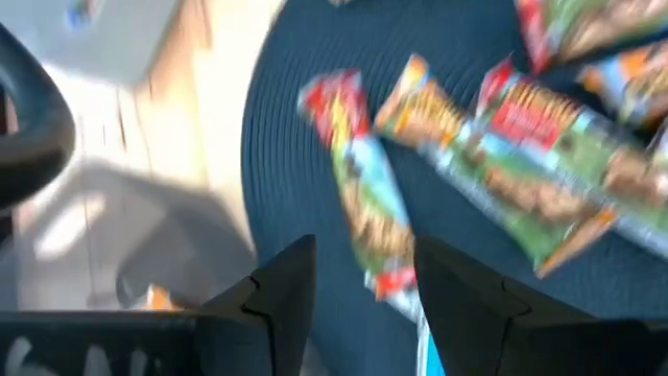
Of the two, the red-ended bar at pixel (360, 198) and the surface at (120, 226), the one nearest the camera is the red-ended bar at pixel (360, 198).
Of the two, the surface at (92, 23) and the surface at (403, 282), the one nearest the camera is the surface at (403, 282).
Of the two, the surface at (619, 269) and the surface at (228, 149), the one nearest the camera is the surface at (619, 269).
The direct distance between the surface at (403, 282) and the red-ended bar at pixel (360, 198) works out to 5.0 cm.
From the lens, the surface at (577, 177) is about 15.8 cm away.
